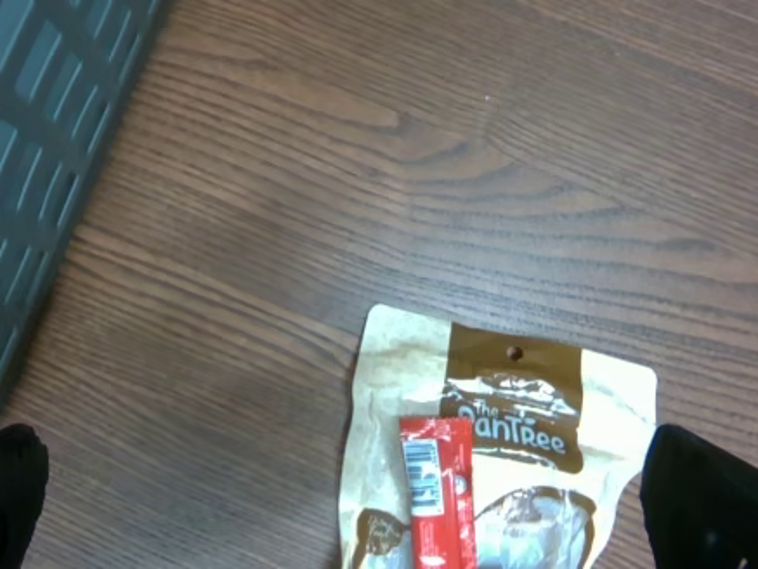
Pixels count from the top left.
Where does the red stick pack at (434, 438) sit laterally compared with the fingertips?

About 1.8 in right.

Q: lateral offset of the snack bag at (559, 403) from the end effector's fingertips.

4.4 in right, more or less.

how far do I still have to push forward to be even with the red stick pack at (434, 438)

About 5.0 in along the axis.

Forward distance along the approach axis, fingertips to the snack bag at (559, 403)?

The snack bag at (559, 403) is 5.8 in ahead.

